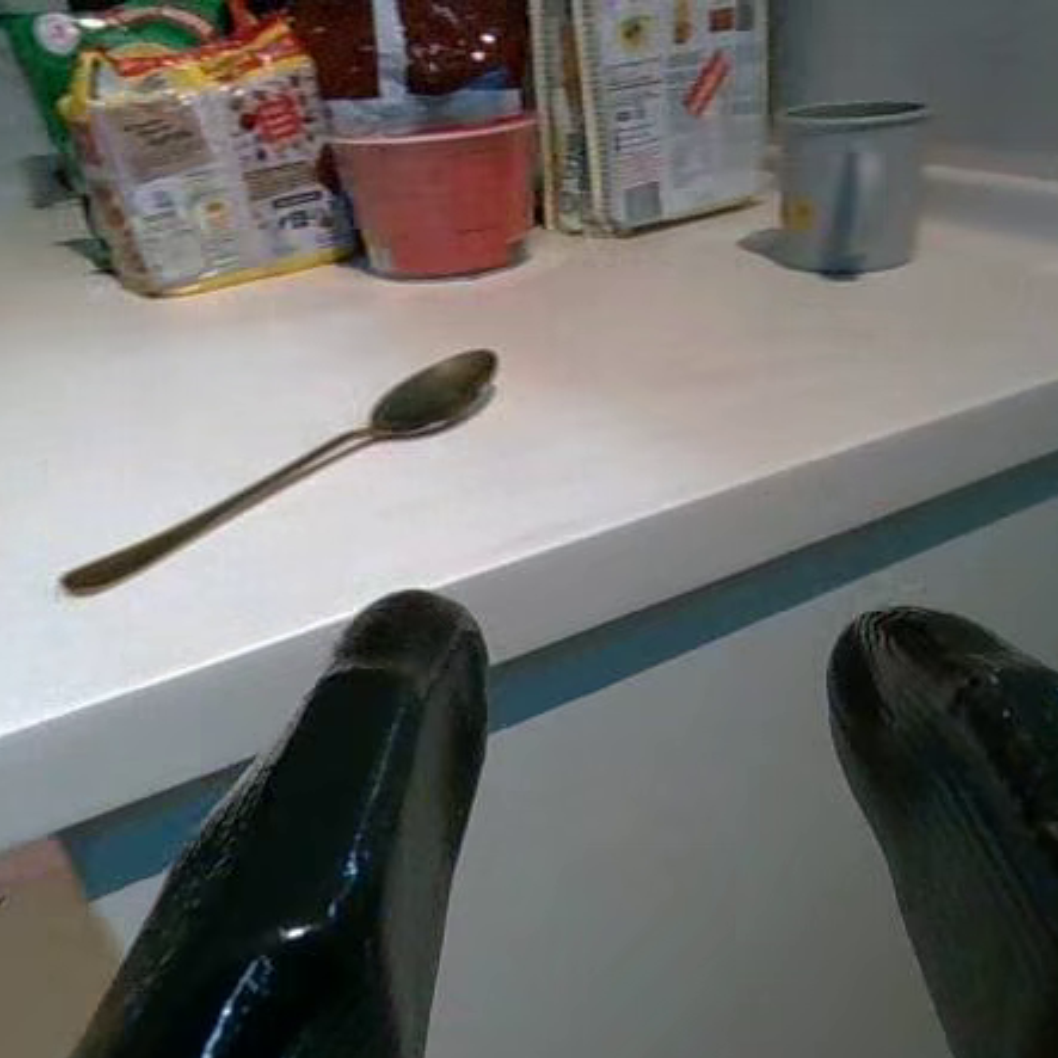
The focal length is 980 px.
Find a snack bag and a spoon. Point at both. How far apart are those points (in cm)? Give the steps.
Snack bag: at (197, 144), depth ≈ 57.1 cm
Spoon: at (447, 392), depth ≈ 38.6 cm
Difference in the image plane ≈ 24.9 cm
Depth difference = 57.1 − 38.6 = 18.5 cm
Straight-line distance = √(difference in the image plane² + depth difference²) = √(24.9² + 18.5²) = 31.0 cm
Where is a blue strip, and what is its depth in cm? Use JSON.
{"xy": [130, 846], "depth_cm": 27.8}
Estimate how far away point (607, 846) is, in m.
0.385
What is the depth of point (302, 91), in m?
0.592
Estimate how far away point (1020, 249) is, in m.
0.537
